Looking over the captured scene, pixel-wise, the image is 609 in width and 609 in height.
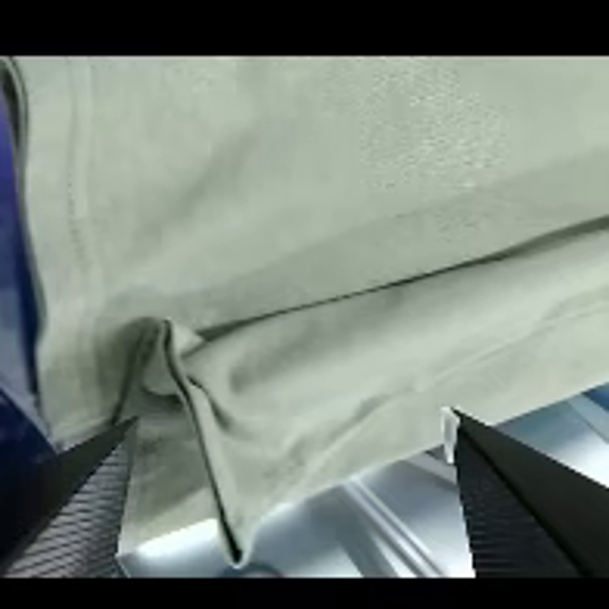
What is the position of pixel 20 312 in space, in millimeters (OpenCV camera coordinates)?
(-89, 2, 232)

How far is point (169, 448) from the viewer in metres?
0.280

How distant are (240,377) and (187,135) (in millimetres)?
89

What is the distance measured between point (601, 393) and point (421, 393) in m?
0.131

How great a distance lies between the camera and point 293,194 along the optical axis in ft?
0.860

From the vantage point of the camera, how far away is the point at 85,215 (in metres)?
0.230

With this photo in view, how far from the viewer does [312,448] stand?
1.020 ft

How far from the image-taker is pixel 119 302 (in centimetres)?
24.7

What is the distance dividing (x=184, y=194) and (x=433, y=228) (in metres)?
0.106

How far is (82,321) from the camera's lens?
9.57 inches

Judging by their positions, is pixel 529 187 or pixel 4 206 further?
pixel 529 187

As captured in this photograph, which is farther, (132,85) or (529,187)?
(529,187)

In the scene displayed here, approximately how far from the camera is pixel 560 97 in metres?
0.305

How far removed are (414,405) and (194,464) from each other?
10.5 cm

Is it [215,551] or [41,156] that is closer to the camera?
[41,156]

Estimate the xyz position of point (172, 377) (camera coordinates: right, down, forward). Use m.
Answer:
(-0.045, 0.025, 0.255)

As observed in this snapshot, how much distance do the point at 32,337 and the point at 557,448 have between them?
29.3 cm

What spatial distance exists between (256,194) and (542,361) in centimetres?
18.5

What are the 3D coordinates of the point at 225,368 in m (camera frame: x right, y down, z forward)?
(-0.029, 0.023, 0.269)

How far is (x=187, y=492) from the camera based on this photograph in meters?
0.292

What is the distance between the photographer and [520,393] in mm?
368
